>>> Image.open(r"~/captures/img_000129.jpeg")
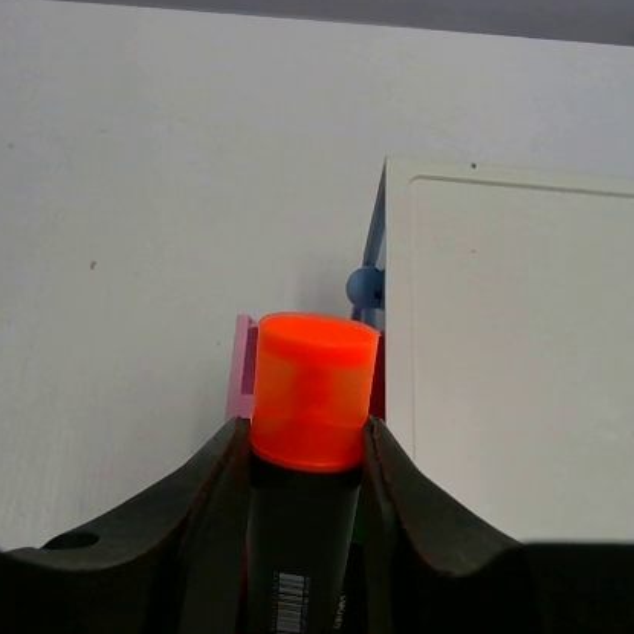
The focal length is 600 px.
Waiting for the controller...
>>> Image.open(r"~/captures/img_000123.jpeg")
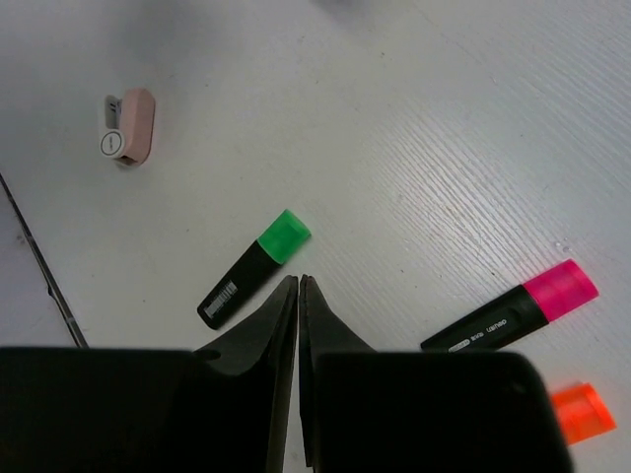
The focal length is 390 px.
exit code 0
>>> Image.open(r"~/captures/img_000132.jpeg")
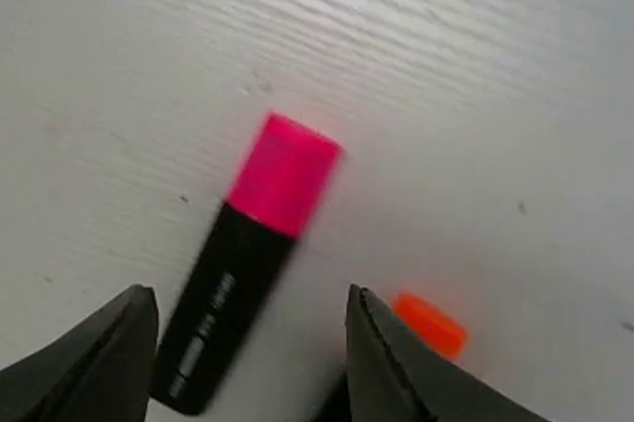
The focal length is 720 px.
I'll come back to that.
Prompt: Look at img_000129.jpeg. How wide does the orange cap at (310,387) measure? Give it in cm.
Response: Just about 2.5 cm.

